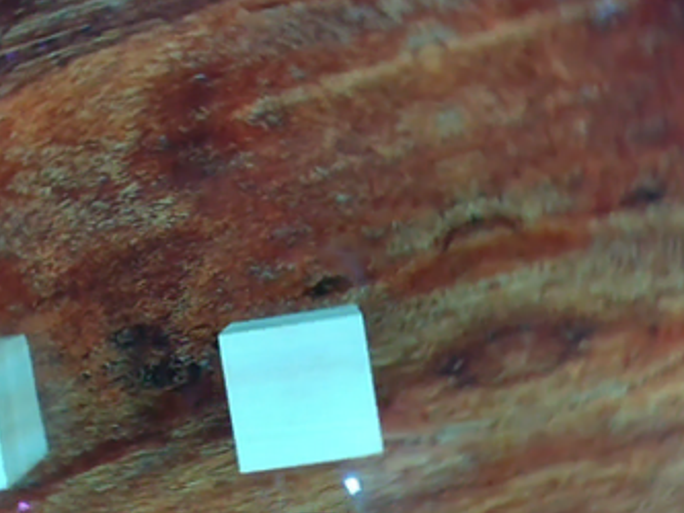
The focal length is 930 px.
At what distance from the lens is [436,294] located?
436 millimetres

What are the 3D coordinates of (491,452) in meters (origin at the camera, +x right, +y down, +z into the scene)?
(0.069, 0.091, 0.439)

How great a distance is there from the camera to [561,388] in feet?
1.442

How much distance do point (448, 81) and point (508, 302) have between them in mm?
105

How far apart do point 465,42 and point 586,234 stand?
0.339 feet

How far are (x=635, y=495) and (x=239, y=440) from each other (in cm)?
19.2

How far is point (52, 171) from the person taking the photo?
0.427 meters

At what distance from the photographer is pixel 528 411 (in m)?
0.439

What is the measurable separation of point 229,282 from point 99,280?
6.2 cm

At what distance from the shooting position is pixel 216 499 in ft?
1.427

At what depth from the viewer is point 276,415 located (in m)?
0.375

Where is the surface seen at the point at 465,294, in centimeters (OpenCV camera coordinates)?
(5.6, 1.8, 43.6)

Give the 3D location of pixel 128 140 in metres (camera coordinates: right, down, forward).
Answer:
(-0.099, -0.054, 0.427)

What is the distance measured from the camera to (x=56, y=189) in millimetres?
427

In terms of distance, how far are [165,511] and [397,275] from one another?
158mm

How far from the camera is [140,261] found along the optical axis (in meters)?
0.429

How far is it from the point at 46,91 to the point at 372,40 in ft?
0.501

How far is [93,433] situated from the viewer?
0.432m
